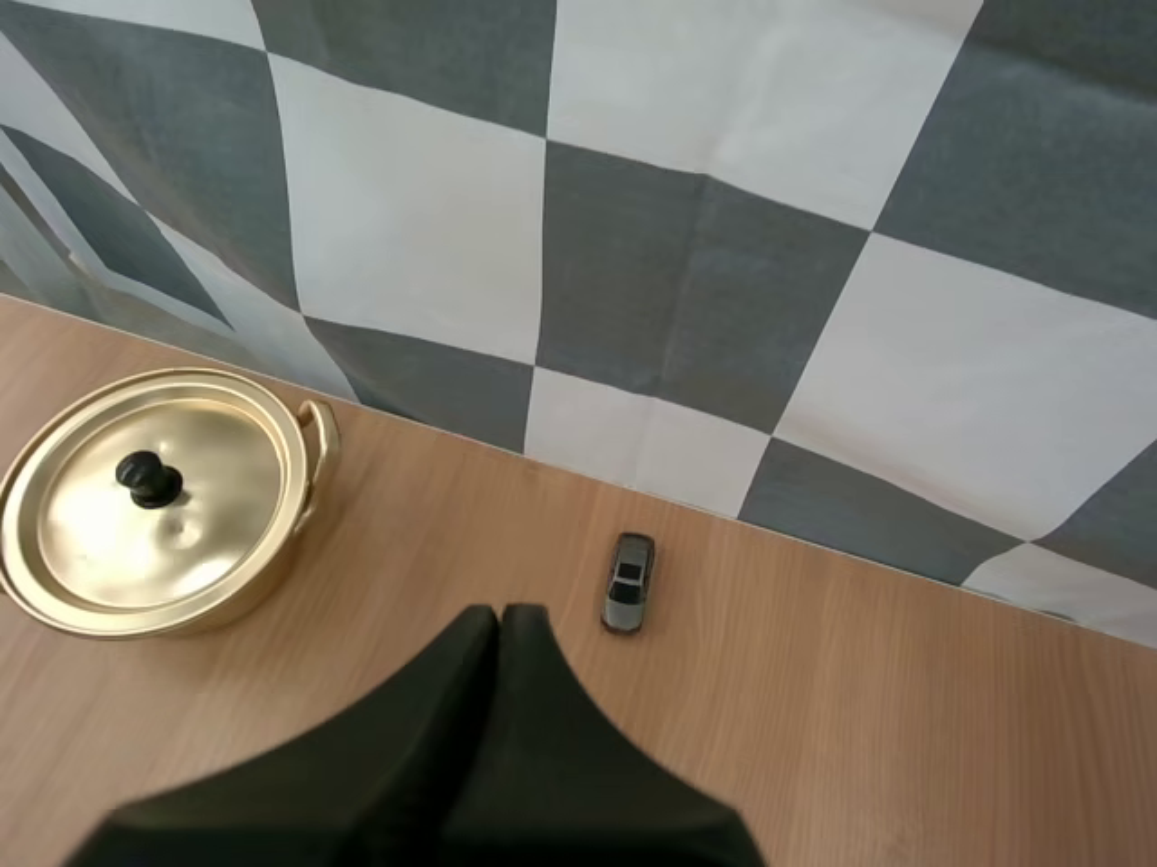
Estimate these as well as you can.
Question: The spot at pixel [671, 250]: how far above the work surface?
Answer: Relative to the work surface, the height of the spot at pixel [671, 250] is 0.189m.

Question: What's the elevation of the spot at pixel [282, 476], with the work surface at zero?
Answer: The spot at pixel [282, 476] is 0.067m above the work surface.

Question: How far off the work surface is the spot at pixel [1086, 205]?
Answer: Relative to the work surface, the height of the spot at pixel [1086, 205] is 0.272m.

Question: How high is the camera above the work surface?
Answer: The camera is 0.442m above the work surface.

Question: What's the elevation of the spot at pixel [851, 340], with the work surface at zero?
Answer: Relative to the work surface, the height of the spot at pixel [851, 340] is 0.172m.

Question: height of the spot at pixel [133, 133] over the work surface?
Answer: Relative to the work surface, the height of the spot at pixel [133, 133] is 0.162m.

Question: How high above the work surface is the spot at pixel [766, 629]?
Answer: Relative to the work surface, the height of the spot at pixel [766, 629] is 0.000m.

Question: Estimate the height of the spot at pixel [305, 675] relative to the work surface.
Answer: Relative to the work surface, the height of the spot at pixel [305, 675] is 0.000m.

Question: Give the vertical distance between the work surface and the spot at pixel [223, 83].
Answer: Measured up from the work surface, the spot at pixel [223, 83] is at 0.211m.

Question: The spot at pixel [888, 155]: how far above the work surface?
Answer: The spot at pixel [888, 155] is 0.269m above the work surface.

